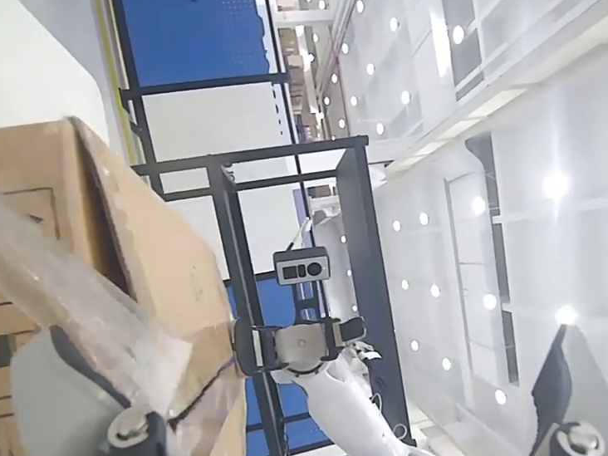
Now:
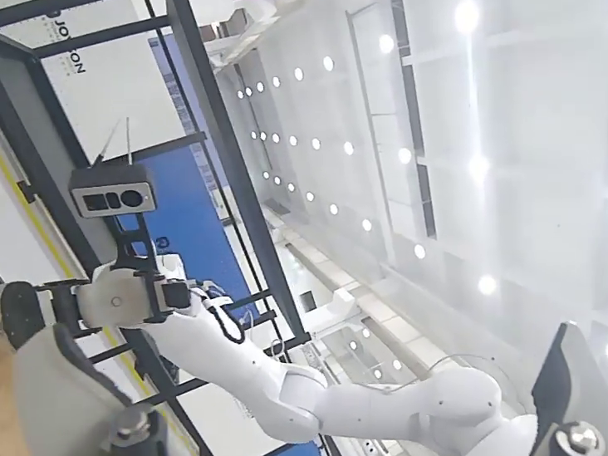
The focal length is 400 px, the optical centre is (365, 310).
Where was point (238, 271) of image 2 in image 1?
hidden
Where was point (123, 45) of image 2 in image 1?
[270, 192]
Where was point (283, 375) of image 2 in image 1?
out of view
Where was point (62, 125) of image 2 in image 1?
[238, 239]
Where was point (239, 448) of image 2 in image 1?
out of view
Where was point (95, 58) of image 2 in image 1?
[247, 200]
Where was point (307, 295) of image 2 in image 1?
hidden
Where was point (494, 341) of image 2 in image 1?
out of view
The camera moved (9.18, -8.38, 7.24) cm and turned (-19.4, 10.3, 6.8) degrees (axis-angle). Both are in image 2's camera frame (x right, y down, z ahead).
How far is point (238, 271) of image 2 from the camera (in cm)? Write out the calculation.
In image 1: hidden, so can't triangulate
Depth ≈ 305.7 cm
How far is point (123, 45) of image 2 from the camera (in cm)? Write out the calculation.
In image 1: (270, 192)
Lens distortion: too large to triangulate
Depth ≈ 222.4 cm
